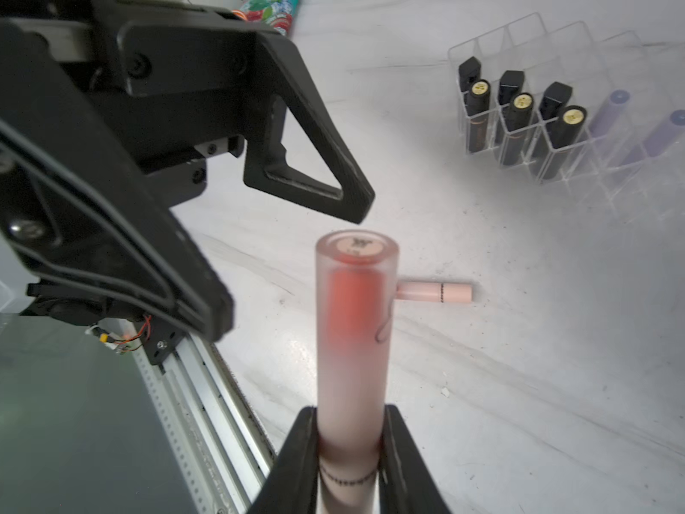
Input: Which of the spot at pixel (x=436, y=352) and the spot at pixel (x=283, y=468) is the camera farther from? Answer in a sentence.
Output: Comparing the spot at pixel (x=283, y=468) and the spot at pixel (x=436, y=352), the more distant object is the spot at pixel (x=436, y=352).
Input: does the camera sit more than 4 centimeters from the spot at pixel (x=388, y=274)
Output: Yep
Input: From the camera, how far is the spot at pixel (x=126, y=362)? Round it. Answer in a sentence.
Output: In camera coordinates, the spot at pixel (x=126, y=362) has a depth of 45 centimeters.
Input: Depth reading at the spot at pixel (x=54, y=436)? Round it. Answer in a sentence.
Output: From where the picture was taken, the spot at pixel (x=54, y=436) is about 47 centimeters away.
Input: Depth reading at the spot at pixel (x=680, y=97)? Round it. Answer in a sentence.
Output: The camera is separated from the spot at pixel (x=680, y=97) by 27 centimeters.
